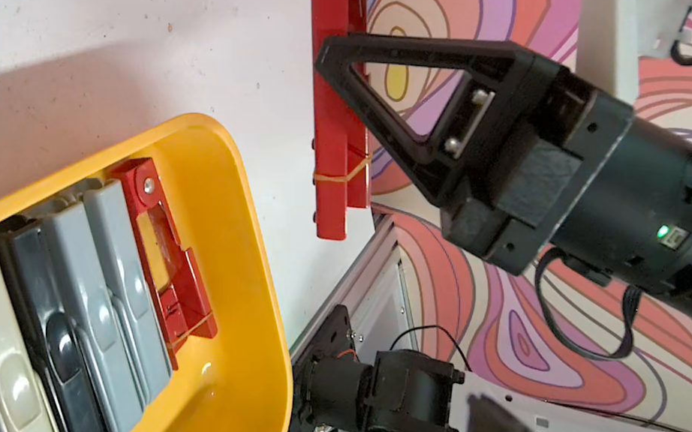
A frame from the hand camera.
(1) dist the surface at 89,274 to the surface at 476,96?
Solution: About 8.4in
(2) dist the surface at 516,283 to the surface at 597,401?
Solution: About 6.8in
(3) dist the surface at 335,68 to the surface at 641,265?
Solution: About 5.4in
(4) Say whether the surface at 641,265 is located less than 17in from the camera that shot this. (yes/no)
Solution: Yes
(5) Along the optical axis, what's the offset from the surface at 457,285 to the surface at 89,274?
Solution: About -21.8in
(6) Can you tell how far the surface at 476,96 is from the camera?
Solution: About 8.9in
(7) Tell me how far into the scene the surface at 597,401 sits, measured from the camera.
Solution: About 31.9in
